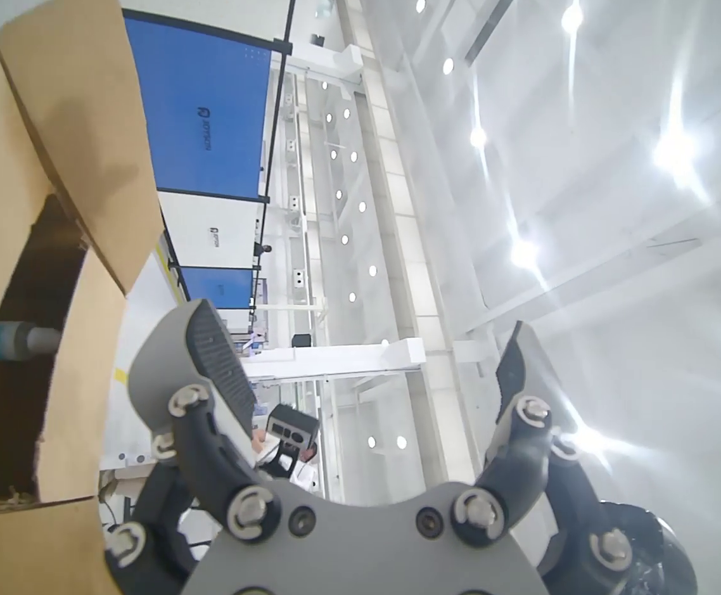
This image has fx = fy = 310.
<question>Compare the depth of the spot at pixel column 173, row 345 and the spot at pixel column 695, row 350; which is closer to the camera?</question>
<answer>the spot at pixel column 173, row 345</answer>
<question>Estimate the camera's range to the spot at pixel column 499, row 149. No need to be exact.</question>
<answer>5.1 metres</answer>
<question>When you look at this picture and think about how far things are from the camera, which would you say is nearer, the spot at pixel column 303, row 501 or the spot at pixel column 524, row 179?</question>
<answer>the spot at pixel column 303, row 501</answer>
